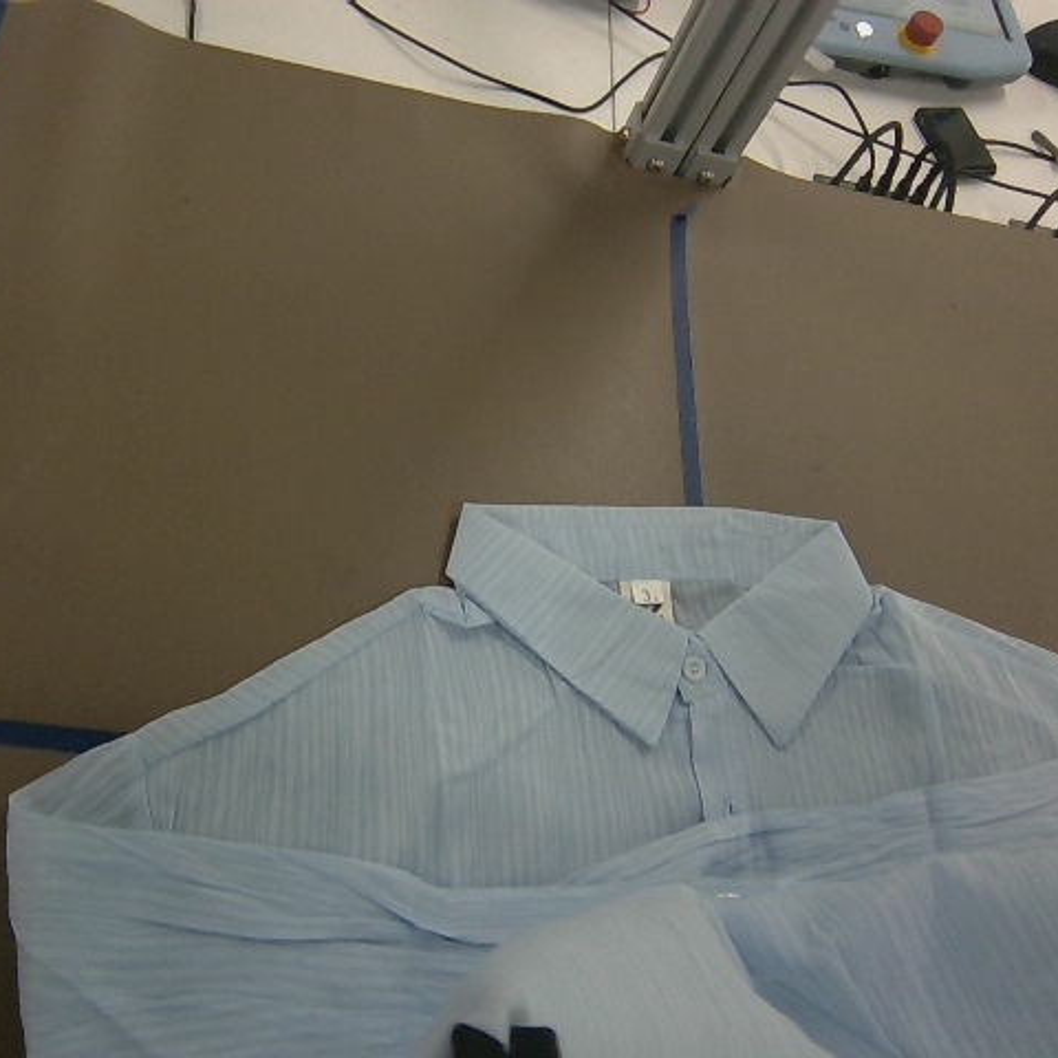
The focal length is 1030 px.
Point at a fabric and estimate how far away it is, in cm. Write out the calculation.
Pixel: (468, 770)
Opposite edges: (20, 941), (908, 599)
Apparent size = sqrt((908 - 20)^2 + (941 - 599)^2) = 952 px
Real size ≈ 43.8 cm
Depth = focal length * real size / apparent size = 1030 * 43.8 / 952 = 47.4 cm
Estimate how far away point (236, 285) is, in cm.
52.2
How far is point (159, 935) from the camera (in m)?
0.381
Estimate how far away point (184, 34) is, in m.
0.734
